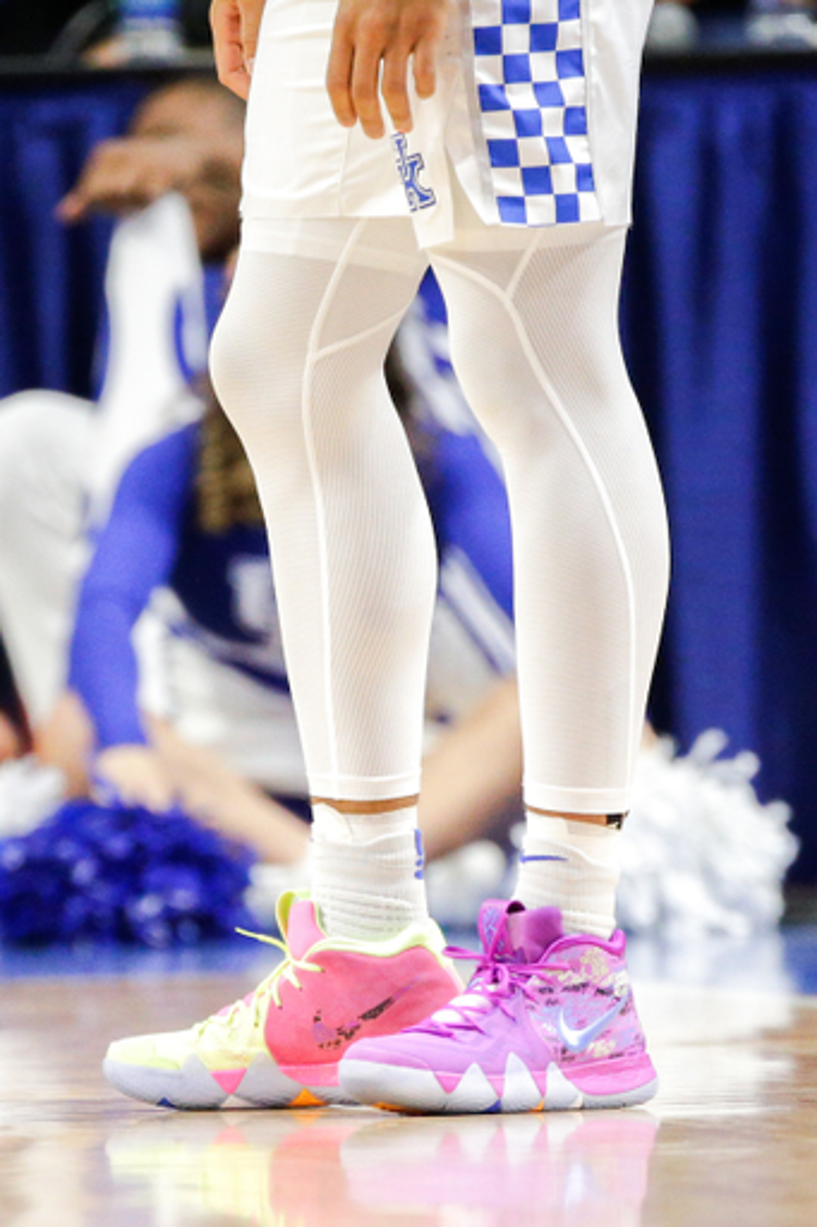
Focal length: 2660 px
Input: Sanity check: how long is the pink nike sneaker at column 291, row 1019 really? (in meters)
Output: 0.32 metres
Input: Would you mind estimating how wide the white sock at column 367, row 873 is? (in meters)
Output: 0.10 metres
Input: Depth estimate for the pink nike sneaker at column 291, row 1019, please. (in meters)
Output: 2.42 metres
